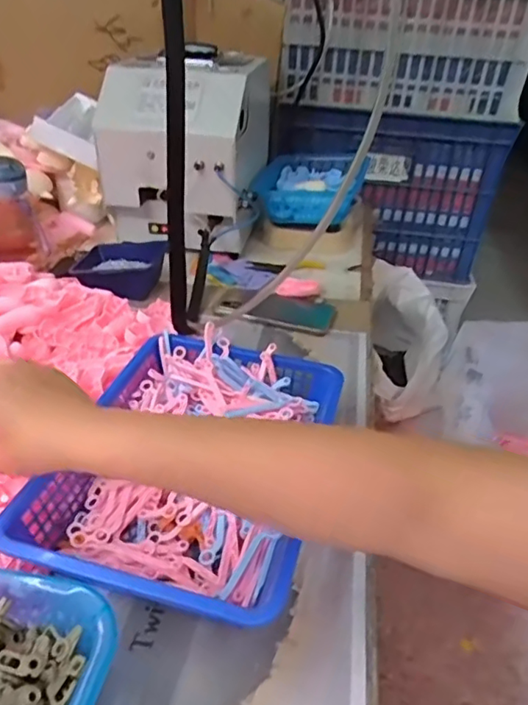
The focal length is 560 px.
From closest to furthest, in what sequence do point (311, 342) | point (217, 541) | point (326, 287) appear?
point (217, 541)
point (311, 342)
point (326, 287)

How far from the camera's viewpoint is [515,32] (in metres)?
1.01

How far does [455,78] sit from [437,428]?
0.71 m

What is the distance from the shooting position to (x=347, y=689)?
374 mm

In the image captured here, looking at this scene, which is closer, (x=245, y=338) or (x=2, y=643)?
(x=2, y=643)

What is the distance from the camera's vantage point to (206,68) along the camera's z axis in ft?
2.60

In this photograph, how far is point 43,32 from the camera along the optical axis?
98.1 cm

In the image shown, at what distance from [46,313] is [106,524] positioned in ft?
0.96

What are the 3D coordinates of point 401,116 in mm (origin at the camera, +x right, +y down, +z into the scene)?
(298, -510, 1207)

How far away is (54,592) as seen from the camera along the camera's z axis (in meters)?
0.37

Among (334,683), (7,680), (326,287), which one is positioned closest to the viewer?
(7,680)

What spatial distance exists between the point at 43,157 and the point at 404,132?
0.76 m

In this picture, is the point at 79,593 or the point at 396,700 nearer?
the point at 79,593

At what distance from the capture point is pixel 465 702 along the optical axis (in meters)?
1.04

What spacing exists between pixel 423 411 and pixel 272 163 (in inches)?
22.06

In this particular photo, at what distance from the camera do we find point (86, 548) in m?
0.44

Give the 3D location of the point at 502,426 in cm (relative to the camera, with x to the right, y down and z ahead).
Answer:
(58.8, 18.2, 137.5)

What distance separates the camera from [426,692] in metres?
1.05

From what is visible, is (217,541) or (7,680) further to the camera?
(217,541)

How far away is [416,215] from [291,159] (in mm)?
463

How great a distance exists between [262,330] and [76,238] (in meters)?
0.40

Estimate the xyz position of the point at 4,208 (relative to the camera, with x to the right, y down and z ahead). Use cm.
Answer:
(-37.9, -21.0, 81.5)

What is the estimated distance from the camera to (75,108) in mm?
1028
